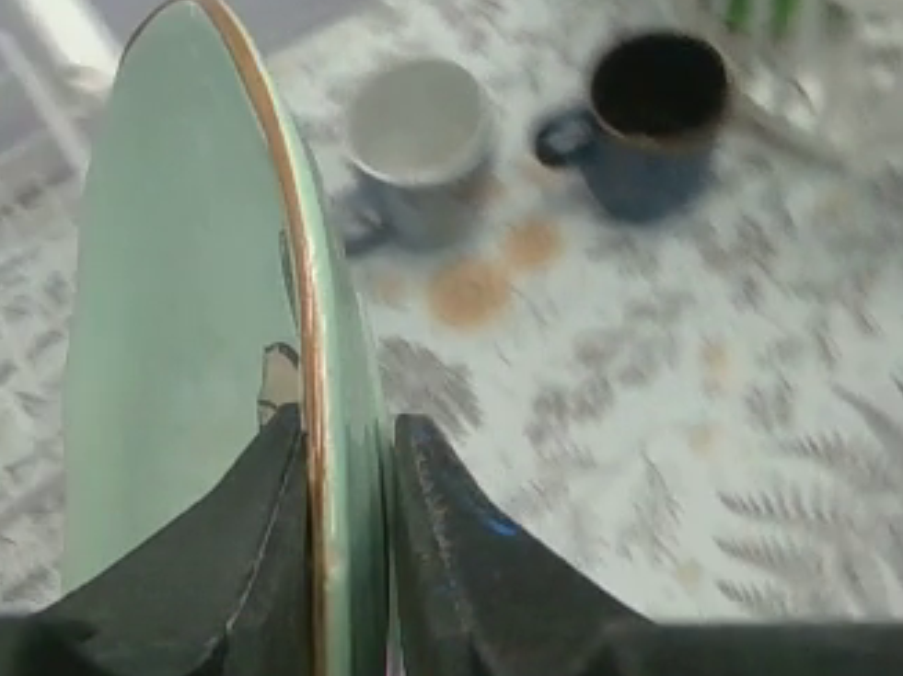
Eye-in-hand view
1. With the gripper camera view in mind, would the dark blue mug be narrower than 12 cm?
yes
2. To get to the pale green plate at (219, 313) in this view, which way must the dark blue mug slide, left or right?
left
3. To land on the pale green plate at (219, 313), should the dark blue mug move up or down on screen?
down
4. quick depth q: does the dark blue mug need to go farther from the cam or closer to the cam to get to the pale green plate at (219, 313)?
closer
